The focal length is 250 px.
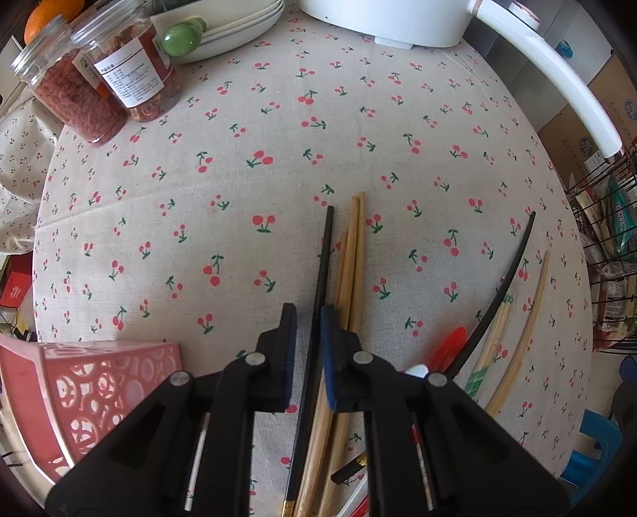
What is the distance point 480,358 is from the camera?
121mm

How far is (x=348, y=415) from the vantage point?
0.375 feet

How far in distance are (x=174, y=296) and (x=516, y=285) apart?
0.238 m

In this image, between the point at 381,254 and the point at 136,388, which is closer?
the point at 136,388

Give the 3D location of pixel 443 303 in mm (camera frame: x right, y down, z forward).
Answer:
(84, 33, 132)

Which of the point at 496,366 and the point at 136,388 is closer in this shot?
the point at 136,388

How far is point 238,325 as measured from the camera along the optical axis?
0.430 feet

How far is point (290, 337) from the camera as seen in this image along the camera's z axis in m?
0.095

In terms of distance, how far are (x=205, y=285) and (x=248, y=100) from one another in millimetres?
143

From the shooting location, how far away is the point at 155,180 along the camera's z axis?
0.151 m

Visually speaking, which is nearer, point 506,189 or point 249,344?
point 249,344

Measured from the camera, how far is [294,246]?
0.462 feet

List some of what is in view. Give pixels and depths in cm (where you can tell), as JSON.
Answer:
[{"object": "pink holder", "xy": [92, 382]}, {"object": "red spoon", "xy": [450, 346], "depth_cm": 11.5}, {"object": "cherry-print tablecloth", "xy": [279, 131], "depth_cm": 15.7}, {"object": "black chopstick", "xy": [323, 263], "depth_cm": 13.8}]

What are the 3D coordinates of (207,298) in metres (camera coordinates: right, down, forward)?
(-0.059, 0.029, 0.134)

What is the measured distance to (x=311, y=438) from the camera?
0.363 feet

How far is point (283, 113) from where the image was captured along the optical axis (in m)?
0.161

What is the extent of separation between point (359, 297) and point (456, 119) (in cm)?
17.5

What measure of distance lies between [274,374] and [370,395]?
33 mm
